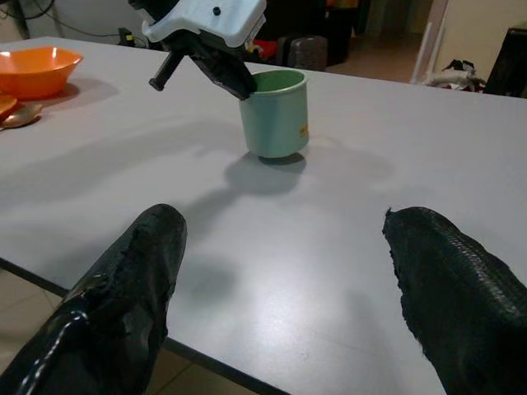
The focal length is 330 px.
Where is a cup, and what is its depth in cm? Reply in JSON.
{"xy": [275, 110], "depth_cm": 34.8}
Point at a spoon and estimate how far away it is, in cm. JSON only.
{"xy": [22, 117], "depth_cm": 51.2}
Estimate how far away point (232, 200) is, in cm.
34.2
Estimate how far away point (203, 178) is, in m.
0.373
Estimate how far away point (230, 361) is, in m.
0.207
